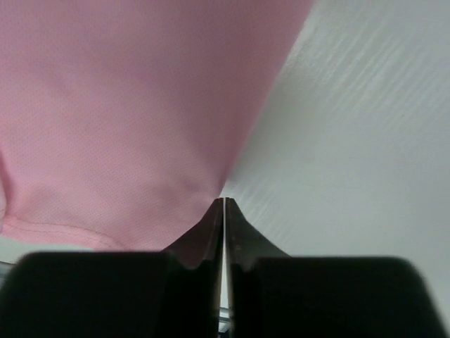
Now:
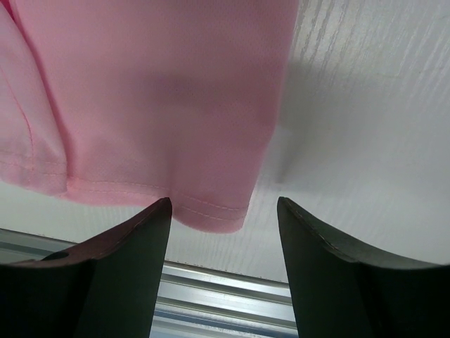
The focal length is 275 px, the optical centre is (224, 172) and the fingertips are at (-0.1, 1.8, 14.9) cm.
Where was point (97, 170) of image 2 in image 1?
[39, 213]
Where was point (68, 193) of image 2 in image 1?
[3, 230]
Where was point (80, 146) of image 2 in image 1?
[22, 190]
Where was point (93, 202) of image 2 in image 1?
[31, 241]
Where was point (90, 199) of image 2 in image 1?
[27, 238]
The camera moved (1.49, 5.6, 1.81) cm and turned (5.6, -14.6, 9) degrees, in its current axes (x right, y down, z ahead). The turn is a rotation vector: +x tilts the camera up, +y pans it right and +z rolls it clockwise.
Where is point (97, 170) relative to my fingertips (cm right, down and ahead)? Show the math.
Same point in image 1: (39, 213)
Lens distortion: small
Corrected for the turn = (39, 213) rotated by (-5.6, 14.6, -9) degrees = (134, 255)
Parallax in y = 255 − 170 = 85 px
Pixels from centre = 255 − 172 = 83 px
Depth = (focal length × move down − pixels from centre × move ahead) ÷ parallax = (275 × 5.6 − 83 × 1.81) ÷ 85 = (1540 − 150.23) ÷ 85 = 1389.77 ÷ 85 = 16.4 cm
Right of the camera = (x − centre x) × depth ÷ focal length = (97 − 224) × 16.4 ÷ 275 = -7.6 cm
Down from the camera = (y − centre y) × depth ÷ focal length = (170 − 172) × 16.4 ÷ 275 = -0.1 cm
Offset = (right, down, depth) − fingertips = (-7.6, -0.1, 16.4) − (-0.1, 1.8, 14.9) = (-7.5, -1.9, 1.5) cm
Is that point where the fingertips would close? no
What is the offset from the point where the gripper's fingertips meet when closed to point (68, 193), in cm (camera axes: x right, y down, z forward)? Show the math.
Same point in image 1: (3, 230)
Lens distortion: small
Corrected for the turn = (3, 230) rotated by (-5.6, 14.6, -9) degrees = (108, 273)
Parallax in y = 273 − 193 = 80 px
Pixels from centre = 273 − 172 = 101 px
Depth = (focal length × move down − pixels from centre × move ahead) ÷ parallax = (275 × 5.6 − 101 × 1.81) ÷ 80 = (1540 − 182.81) ÷ 80 = 1357.19 ÷ 80 = 17.0 cm
Right of the camera = (x − centre x) × depth ÷ focal length = (68 − 224) × 17.0 ÷ 275 = -9.6 cm
Down from the camera = (y − centre y) × depth ÷ focal length = (193 − 172) × 17.0 ÷ 275 = 1.3 cm
Offset = (right, down, depth) − fingertips = (-9.6, 1.3, 17.0) − (-0.1, 1.8, 14.9) = (-9.5, -0.5, 2.1) cm
Is that point where the fingertips would close? no
